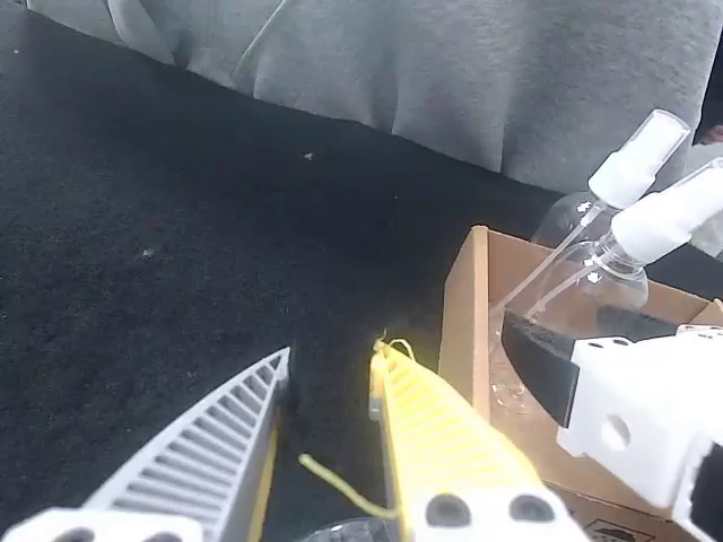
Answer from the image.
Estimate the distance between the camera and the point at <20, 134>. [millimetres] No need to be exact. approx. 358 millimeters
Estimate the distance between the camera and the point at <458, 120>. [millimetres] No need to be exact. approx. 436 millimeters
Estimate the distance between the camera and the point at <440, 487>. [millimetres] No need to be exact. approx. 86 millimeters
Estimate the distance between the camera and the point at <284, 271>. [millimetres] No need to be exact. approx. 321 millimeters
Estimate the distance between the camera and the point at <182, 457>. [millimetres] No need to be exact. approx. 91 millimeters
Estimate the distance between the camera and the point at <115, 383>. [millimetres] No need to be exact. approx. 237 millimeters
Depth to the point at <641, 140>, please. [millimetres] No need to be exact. approx. 217 millimeters
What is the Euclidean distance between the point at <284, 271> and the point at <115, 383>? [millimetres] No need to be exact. approx. 118 millimeters
